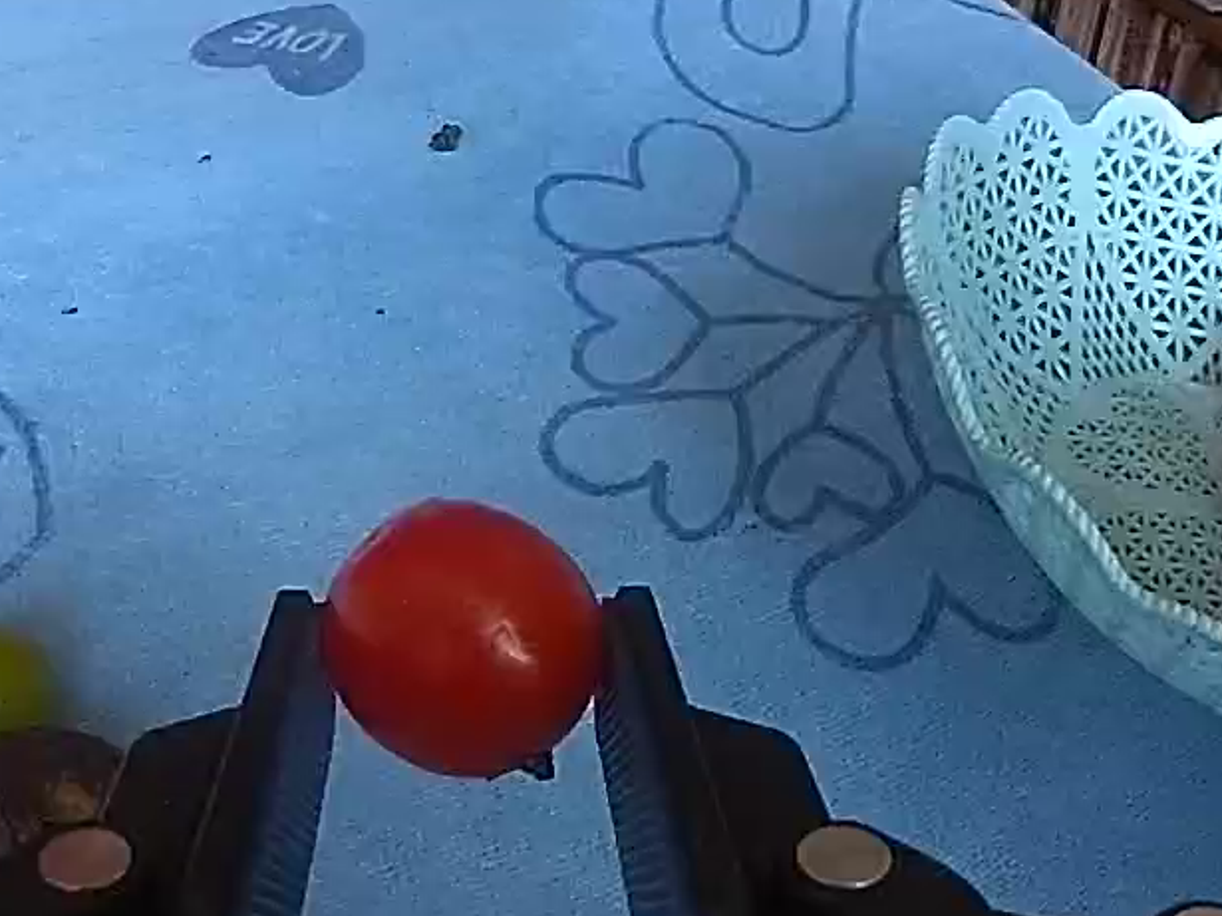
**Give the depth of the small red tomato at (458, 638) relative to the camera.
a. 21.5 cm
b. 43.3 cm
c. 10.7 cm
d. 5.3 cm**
c. 10.7 cm

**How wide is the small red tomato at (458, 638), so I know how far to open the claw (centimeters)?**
2.7 cm.

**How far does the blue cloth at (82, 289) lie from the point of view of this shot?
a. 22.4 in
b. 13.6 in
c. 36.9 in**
b. 13.6 in

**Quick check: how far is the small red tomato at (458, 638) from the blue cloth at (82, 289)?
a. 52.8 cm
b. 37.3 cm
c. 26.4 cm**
c. 26.4 cm

